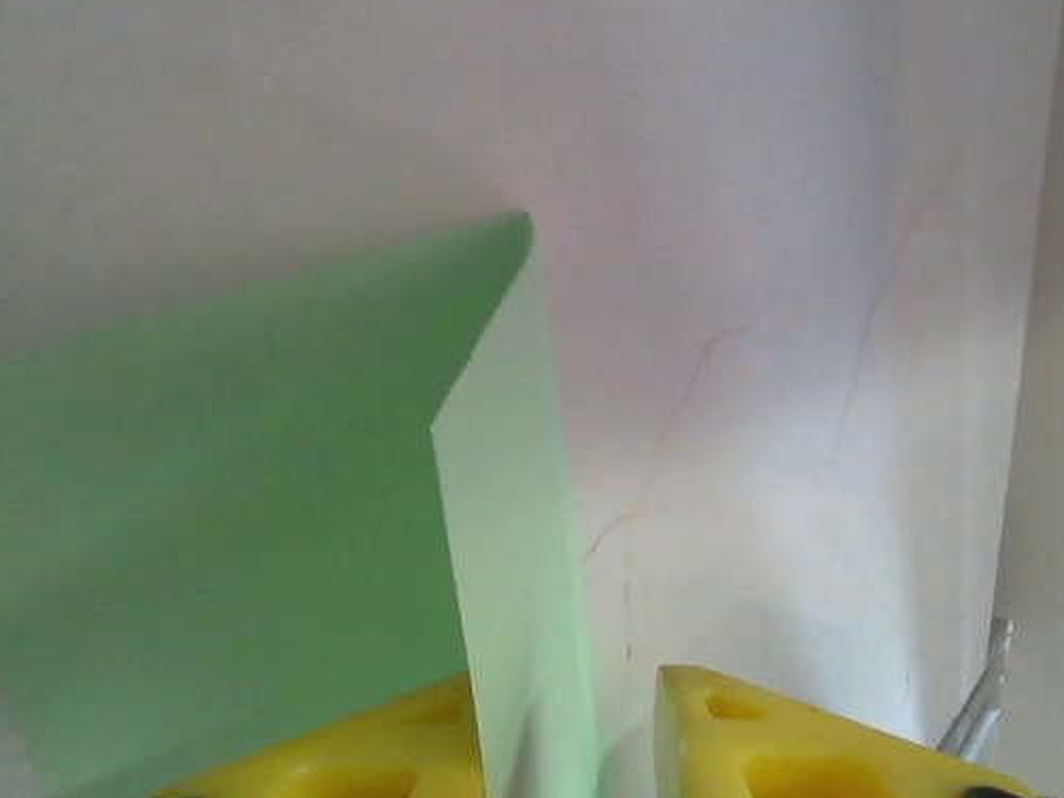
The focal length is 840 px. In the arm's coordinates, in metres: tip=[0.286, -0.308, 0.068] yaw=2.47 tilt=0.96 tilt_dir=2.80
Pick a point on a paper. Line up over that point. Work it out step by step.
Paper: pixel (209, 527)
Where the gripper would land: (305, 599)
Error right in the image ≈ -0.013 m
Error up in the image ≈ 0.015 m
Image right, in the arm's axes = (cos(yaw), sin(yaw)) = (cos(2.47), sin(2.47)) = (-0.783, 0.622)
Image up, in the arm's axes = (-sin(yaw), cos(yaw)) = (-0.622, -0.783)
Move = error right · image right + error up · image up = -0.013 · (-0.783, 0.622) + 0.015 · (-0.622, -0.783) = (0.001, -0.020) m
Goal = tip + move = (0.286, -0.308) + (0.001, -0.020) = (0.287, -0.328) m
Distance to move = √(0.001² + (-0.020)²) = 0.02002 m
Already lined up (within 0.02 m)? 0.02002 ≥ 0.02, so no
